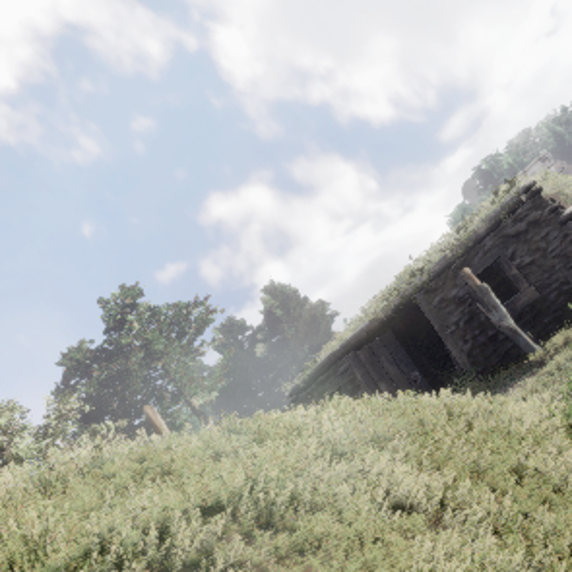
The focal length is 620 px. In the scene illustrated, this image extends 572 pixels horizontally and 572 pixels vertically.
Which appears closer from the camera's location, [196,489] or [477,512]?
[196,489]

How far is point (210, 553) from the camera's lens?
3181 millimetres

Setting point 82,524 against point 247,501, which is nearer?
point 82,524

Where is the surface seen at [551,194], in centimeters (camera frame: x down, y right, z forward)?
(-178, 538, 1272)

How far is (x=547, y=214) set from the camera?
40.5ft

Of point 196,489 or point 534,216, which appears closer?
point 196,489

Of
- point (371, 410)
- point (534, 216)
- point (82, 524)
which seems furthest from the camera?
point (534, 216)

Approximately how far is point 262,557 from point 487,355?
37.1 ft

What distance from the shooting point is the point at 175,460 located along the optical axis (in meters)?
3.90

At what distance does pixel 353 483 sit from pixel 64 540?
187 cm

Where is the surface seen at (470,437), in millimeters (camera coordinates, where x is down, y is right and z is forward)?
(1237, 1482, 4872)

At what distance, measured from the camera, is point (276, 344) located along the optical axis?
54973 mm

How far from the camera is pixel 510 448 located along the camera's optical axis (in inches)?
197

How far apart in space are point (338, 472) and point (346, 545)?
68 centimetres

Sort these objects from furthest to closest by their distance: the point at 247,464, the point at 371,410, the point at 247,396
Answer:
1. the point at 247,396
2. the point at 371,410
3. the point at 247,464

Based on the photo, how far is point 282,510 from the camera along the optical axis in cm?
351

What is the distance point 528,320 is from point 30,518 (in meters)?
11.7

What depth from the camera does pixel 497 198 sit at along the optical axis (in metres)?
13.7

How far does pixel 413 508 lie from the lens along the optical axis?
12.9 ft

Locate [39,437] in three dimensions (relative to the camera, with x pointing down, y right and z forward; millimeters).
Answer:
(4183, -6693, 16641)

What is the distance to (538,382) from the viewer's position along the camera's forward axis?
382 inches

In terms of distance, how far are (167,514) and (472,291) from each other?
11490mm

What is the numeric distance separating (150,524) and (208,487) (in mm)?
552
